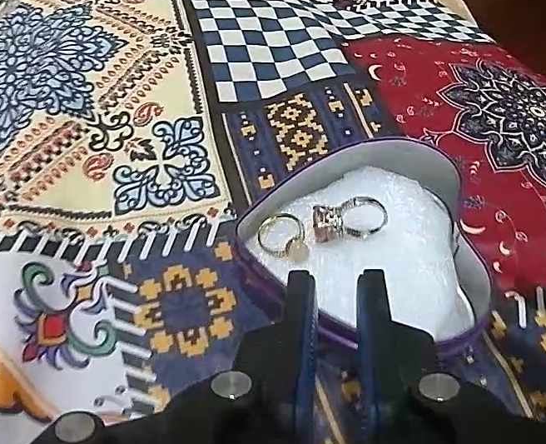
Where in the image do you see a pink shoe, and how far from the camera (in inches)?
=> No pink shoe in view
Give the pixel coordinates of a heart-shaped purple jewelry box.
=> (469, 338)
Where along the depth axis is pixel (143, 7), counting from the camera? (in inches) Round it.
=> Approximately 12 inches
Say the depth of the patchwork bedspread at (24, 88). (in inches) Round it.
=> Approximately 10 inches
